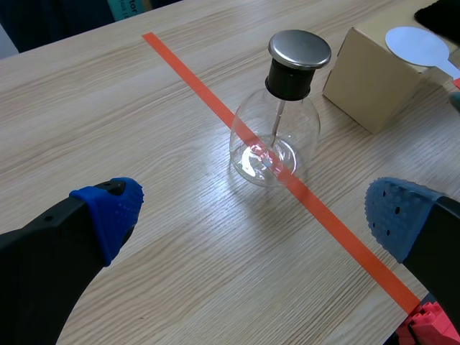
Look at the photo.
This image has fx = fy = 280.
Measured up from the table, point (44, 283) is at 209 mm.
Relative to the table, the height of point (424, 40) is 105 mm.
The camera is 284 mm above the table.
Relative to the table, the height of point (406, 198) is 209 mm.
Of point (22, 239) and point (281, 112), point (22, 239) is higher.
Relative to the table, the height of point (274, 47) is 151 mm.
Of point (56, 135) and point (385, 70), point (56, 135) is lower.
